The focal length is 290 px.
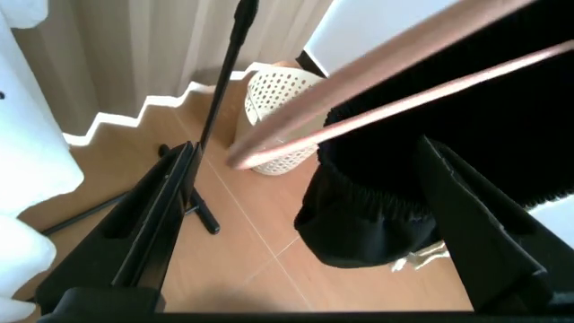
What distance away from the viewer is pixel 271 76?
4.107 feet

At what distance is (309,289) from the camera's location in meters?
1.134

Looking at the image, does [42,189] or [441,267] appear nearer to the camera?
[42,189]

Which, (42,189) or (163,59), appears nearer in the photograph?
(42,189)

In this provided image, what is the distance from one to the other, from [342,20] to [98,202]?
53.69 inches

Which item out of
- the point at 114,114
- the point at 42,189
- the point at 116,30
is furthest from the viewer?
the point at 114,114

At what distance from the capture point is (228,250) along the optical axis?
1.088 meters

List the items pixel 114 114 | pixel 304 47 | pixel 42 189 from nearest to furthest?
pixel 42 189 → pixel 114 114 → pixel 304 47

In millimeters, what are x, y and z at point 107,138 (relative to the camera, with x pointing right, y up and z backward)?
(-673, 89, -1101)

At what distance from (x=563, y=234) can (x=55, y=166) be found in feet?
5.656

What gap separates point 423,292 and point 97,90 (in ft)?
5.147

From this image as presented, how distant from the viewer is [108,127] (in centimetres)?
112.5

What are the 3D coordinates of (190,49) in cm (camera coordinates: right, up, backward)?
(-33.7, 40.9, -105.1)

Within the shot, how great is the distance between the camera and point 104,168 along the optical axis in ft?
3.411

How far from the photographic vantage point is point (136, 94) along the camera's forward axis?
3.559 ft

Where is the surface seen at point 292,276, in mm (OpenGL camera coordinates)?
(39, -452, -1131)

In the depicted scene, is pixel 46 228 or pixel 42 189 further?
pixel 46 228

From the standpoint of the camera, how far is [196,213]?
1.101 meters

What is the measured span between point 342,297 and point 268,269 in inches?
12.96

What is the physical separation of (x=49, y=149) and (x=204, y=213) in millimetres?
611

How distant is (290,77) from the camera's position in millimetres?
1291

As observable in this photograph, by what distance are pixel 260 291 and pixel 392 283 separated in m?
0.614

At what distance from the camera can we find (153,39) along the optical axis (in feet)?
3.002
